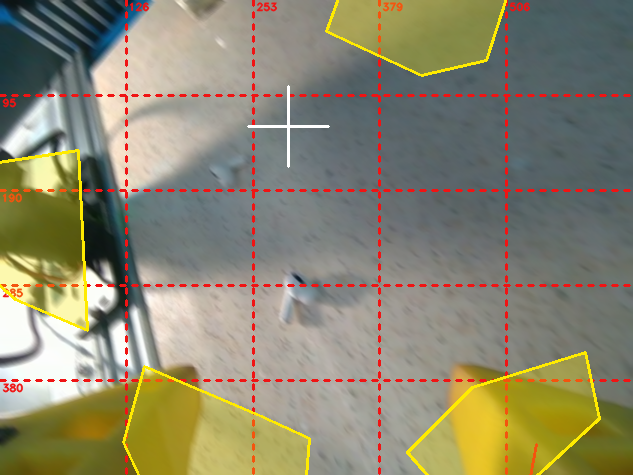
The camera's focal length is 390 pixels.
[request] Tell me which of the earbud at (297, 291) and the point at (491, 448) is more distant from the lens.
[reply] The earbud at (297, 291)
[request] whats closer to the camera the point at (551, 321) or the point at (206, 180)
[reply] The point at (551, 321)
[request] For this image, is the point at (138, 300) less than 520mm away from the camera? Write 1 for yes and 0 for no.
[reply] 1
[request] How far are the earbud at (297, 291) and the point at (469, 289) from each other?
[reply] 100mm
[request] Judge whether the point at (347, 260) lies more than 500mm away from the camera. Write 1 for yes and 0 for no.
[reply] 0
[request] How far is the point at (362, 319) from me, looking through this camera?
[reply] 229mm
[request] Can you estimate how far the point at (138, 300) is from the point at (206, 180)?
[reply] 119mm
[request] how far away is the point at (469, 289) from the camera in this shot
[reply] 204mm
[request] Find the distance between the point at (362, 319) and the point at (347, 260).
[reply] 38mm
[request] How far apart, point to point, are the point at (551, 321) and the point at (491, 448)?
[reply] 135mm
